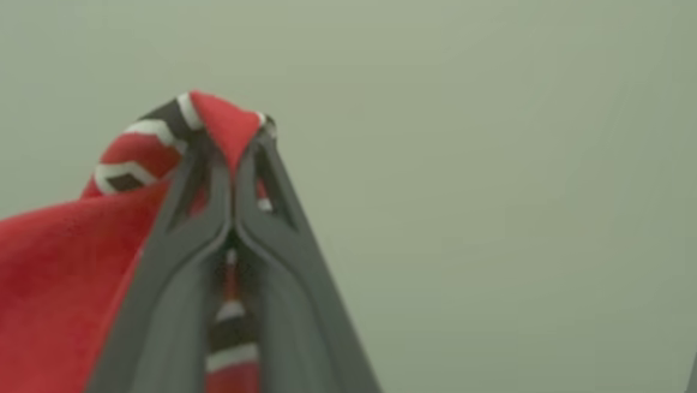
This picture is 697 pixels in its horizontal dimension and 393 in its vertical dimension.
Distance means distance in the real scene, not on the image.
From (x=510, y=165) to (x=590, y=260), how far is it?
12.7cm

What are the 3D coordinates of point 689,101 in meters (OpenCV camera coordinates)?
(0.323, -0.095, 0.641)

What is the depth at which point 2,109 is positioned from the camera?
65.9 centimetres

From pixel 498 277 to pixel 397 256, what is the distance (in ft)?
0.34

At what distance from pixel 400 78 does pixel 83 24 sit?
0.37m

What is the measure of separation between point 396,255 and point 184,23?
13.79 inches

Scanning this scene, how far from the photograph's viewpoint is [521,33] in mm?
625

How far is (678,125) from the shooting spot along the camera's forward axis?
64.6 centimetres

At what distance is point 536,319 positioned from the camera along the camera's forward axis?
70.4 cm

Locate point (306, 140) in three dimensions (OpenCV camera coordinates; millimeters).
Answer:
(-46, -62, 659)

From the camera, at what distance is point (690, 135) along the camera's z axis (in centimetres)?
64.9

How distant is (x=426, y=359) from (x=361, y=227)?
0.17 m

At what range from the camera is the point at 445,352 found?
2.363ft

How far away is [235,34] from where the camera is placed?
62.9 centimetres

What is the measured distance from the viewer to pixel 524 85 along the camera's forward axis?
63.9cm

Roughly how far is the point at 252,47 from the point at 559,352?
463 mm

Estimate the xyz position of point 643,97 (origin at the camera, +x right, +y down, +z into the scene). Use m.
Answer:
(0.282, -0.099, 0.640)

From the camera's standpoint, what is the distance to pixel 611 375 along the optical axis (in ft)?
2.36
